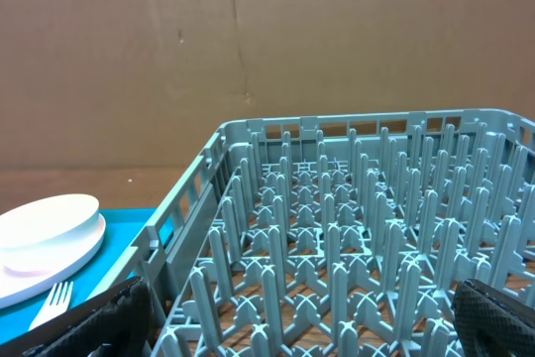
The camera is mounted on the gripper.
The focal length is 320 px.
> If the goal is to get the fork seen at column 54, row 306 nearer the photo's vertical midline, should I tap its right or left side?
Left
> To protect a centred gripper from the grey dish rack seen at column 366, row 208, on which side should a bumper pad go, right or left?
Right
